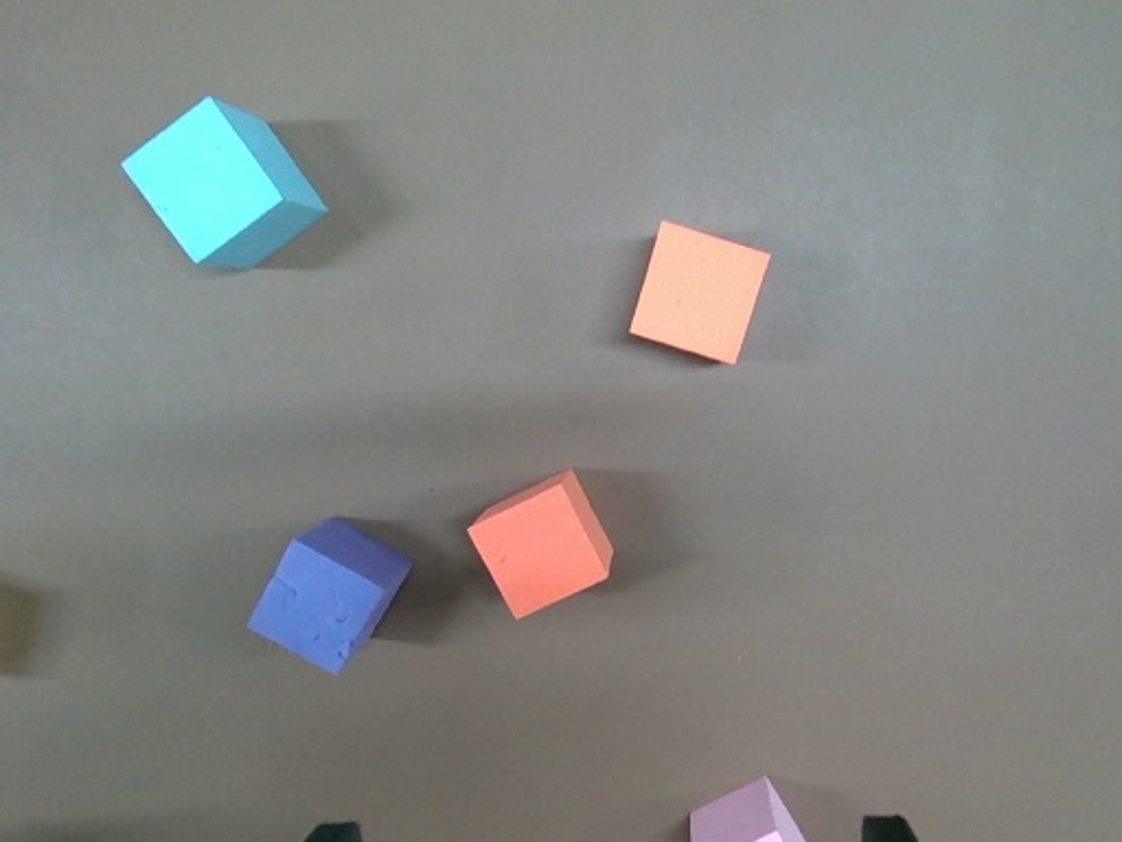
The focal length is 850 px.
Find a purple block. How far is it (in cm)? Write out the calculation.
Position in the image: (331, 588)
Edge pixels: (296, 653), (362, 534)
Apparent span = sqrt((362 - 296)^2 + (653 - 534)^2) = 136 px
True span: about 7.9 cm
Distance from the camera = focal length * true span / apparent span = 850 * 7.9 / 136 = 49.4 cm
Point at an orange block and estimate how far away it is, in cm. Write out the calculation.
Position in the image: (702, 286)
Edge pixels: (681, 350), (716, 237)
Apparent span = sqrt((716 - 681)^2 + (350 - 237)^2) = 118 px
True span: about 6.0 cm
Distance from the camera = focal length * true span / apparent span = 850 * 6.0 / 118 = 43.2 cm
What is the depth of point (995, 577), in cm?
54.0
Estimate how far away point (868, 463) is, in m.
0.523
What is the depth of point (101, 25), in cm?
46.4
